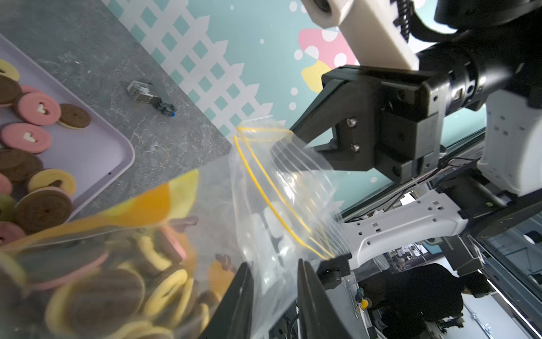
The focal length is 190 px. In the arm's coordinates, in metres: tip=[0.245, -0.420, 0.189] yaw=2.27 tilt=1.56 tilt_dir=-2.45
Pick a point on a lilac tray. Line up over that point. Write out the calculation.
Lilac tray: at (93, 152)
Where the gripper would land: below the image
Error right in the image ≈ -0.136 m
Error up in the image ≈ 0.146 m
Image right, in the arm's axes = (cos(yaw), sin(yaw)) = (cos(2.27), sin(2.27)) = (-0.644, 0.765)
Image up, in the arm's axes = (-sin(yaw), cos(yaw)) = (-0.765, -0.644)
Move = error right × image right + error up × image up = -0.136 × (-0.644, 0.765) + 0.146 × (-0.765, -0.644) = (-0.024, -0.198) m
Target = tip + move = (0.245, -0.420) + (-0.024, -0.198) = (0.221, -0.618) m
Distance to move = √((-0.024)² + (-0.198)²) = 0.199 m
Lined up before the move (within 0.02 m)? 0.199 ≥ 0.02, so no
